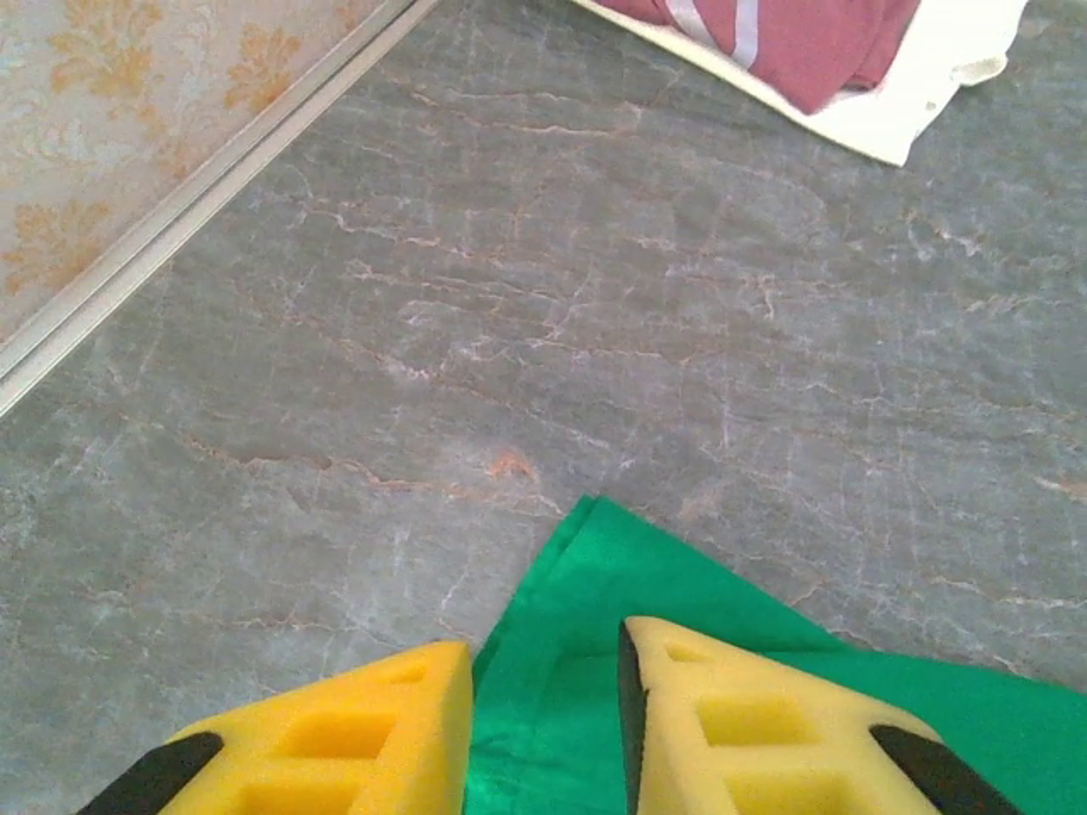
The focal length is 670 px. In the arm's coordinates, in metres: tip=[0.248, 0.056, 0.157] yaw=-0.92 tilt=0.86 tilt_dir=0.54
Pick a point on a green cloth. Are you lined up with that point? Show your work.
Green cloth: at (546, 737)
Spot straight below the gripper: (497, 680)
Gap right in the image ~ 0.016 m
Gap up in the image ~ -0.017 m
Image right, in the arm's axes = (cos(yaw), sin(yaw)) = (cos(-0.92), sin(-0.92)) = (0.606, -0.796)
Image up, in the arm's axes = (-sin(yaw), cos(yaw)) = (0.796, 0.606)
Move = gap right * image right + gap up * image up = 0.016 * (0.606, -0.796) + (-0.017) * (0.796, 0.606) = (-0.004, -0.023) m
Target = tip + move = (0.248, 0.056) + (-0.004, -0.023) = (0.244, 0.033) m
Distance to move = sqrt((-0.004)**2 + (-0.023)**2) = 0.023 m
Lined up (within 0.02 m)? 0.023 >= 0.02, so no
